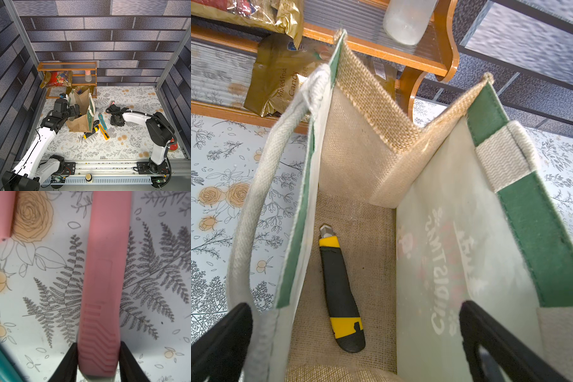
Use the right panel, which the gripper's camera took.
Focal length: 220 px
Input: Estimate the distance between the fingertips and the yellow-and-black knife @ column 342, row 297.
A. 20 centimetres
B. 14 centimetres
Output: A
